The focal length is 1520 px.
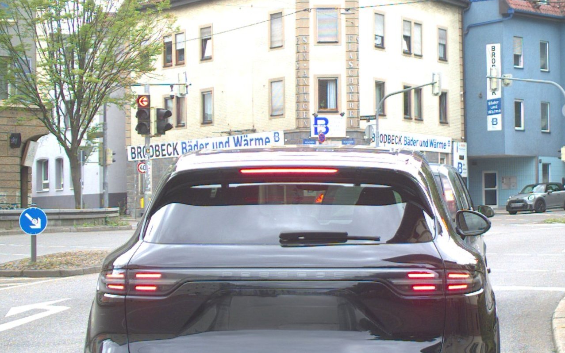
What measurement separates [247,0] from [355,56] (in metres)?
7.27

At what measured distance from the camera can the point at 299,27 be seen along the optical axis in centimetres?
7102

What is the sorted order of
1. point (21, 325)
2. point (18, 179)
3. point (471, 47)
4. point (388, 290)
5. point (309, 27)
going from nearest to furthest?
point (388, 290) → point (21, 325) → point (18, 179) → point (309, 27) → point (471, 47)

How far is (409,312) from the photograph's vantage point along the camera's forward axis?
6562 mm

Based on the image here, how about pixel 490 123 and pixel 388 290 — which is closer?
pixel 388 290

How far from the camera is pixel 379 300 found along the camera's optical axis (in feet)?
21.4

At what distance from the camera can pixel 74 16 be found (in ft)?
168

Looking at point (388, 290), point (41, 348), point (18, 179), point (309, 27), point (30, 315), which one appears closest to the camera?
point (388, 290)

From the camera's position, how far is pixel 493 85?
7929 centimetres

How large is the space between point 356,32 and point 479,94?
1192cm

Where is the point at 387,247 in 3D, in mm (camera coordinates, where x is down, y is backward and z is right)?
(307, -6605, 460)

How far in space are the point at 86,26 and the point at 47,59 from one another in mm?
4574

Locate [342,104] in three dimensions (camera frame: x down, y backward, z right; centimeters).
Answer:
(-331, -7039, 278)

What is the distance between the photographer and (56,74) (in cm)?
5966

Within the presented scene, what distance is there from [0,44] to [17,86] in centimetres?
670

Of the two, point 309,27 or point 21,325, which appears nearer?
point 21,325

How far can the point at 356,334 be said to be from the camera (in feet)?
21.2

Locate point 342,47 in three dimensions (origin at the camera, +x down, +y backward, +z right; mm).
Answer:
(-5929, -70203, 2784)

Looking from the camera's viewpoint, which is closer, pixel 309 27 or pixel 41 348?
pixel 41 348

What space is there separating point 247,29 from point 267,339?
68438mm

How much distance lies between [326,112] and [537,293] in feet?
170

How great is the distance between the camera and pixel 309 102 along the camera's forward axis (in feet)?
231

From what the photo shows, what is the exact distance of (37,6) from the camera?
53830 millimetres
